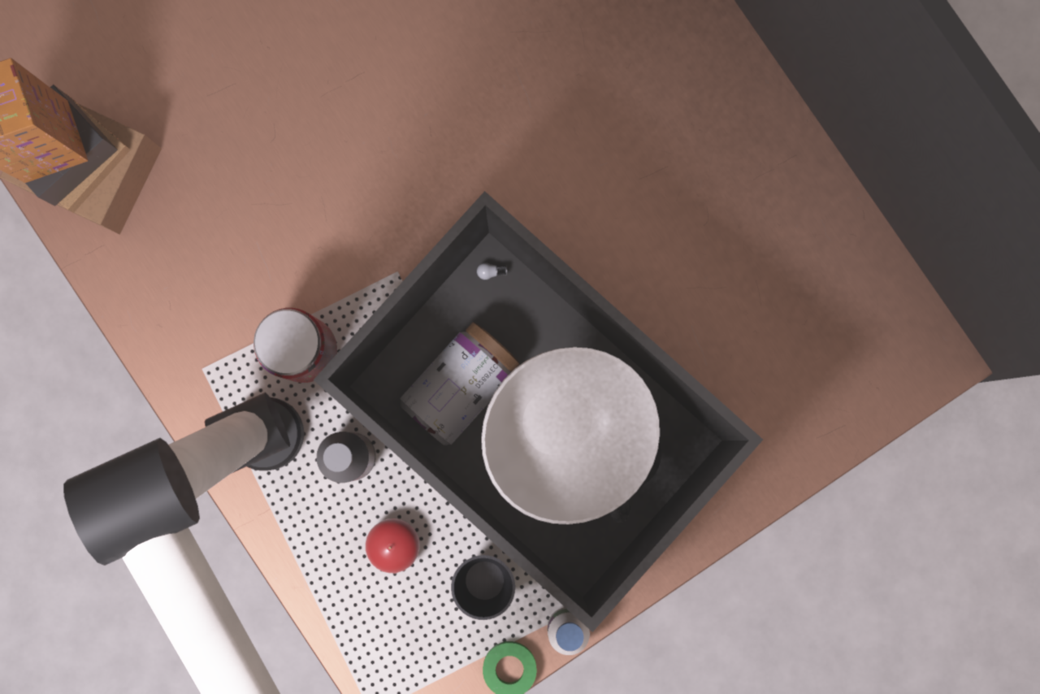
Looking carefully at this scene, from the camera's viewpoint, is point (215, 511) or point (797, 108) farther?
point (215, 511)

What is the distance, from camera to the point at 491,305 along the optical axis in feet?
6.069

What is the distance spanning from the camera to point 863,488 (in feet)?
8.478

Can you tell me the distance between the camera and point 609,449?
5.538 feet

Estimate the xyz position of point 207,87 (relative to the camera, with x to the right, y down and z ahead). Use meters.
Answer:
(-0.364, -0.303, 1.870)

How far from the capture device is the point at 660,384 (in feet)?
6.021

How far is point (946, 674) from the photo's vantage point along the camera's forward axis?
256.7 cm

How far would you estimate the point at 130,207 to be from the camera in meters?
1.850

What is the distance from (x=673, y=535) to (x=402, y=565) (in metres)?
0.337

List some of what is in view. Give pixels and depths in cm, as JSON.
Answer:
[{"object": "bottle", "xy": [567, 632], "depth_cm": 173.6}, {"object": "jar", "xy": [293, 344], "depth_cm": 170.3}]

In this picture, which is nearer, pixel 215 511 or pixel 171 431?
pixel 171 431

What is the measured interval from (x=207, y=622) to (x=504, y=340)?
0.784 meters

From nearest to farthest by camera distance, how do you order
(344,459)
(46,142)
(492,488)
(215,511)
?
(46,142) → (344,459) → (492,488) → (215,511)

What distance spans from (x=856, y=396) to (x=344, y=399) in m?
0.609

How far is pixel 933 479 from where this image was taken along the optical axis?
8.482ft

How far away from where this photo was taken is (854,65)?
163.6 centimetres

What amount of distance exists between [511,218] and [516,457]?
25.0 centimetres

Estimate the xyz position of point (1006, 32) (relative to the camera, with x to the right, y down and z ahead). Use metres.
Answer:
(0.797, -0.515, 2.629)
